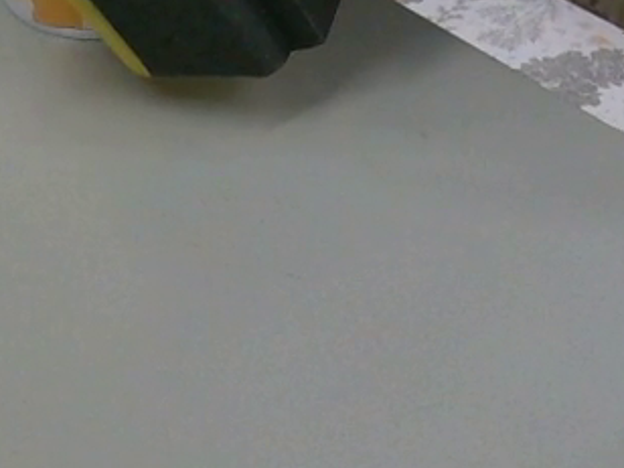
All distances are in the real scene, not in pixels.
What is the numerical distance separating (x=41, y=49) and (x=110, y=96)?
0.032 m

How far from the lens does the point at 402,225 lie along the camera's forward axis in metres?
0.181

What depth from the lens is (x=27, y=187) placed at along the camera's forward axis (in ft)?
0.617

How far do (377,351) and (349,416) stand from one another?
0.054 feet

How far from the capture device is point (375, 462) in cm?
14.0

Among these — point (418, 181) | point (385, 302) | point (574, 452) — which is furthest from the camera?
point (418, 181)

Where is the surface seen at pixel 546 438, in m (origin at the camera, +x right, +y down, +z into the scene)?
(0.043, 0.037, 0.144)

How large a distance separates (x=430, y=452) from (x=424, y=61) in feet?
0.395

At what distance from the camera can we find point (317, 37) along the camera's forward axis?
0.188 m

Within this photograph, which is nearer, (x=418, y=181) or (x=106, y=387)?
(x=106, y=387)

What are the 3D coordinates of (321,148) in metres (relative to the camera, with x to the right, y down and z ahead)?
(0.002, -0.020, 0.199)

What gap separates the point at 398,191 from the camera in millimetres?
189

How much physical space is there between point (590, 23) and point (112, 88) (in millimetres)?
775

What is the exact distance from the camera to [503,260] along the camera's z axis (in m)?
0.174

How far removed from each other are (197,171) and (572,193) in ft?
0.289

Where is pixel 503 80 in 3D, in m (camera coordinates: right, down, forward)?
(0.050, -0.040, 0.220)

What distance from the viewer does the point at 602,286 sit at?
0.170 metres

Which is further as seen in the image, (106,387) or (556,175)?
(556,175)

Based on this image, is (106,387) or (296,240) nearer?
(106,387)

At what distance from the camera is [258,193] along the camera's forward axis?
0.188 metres

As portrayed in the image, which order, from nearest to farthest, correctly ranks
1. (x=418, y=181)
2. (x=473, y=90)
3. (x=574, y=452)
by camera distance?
(x=574, y=452), (x=418, y=181), (x=473, y=90)

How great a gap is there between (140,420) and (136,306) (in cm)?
2.8

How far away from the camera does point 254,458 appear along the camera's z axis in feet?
0.457
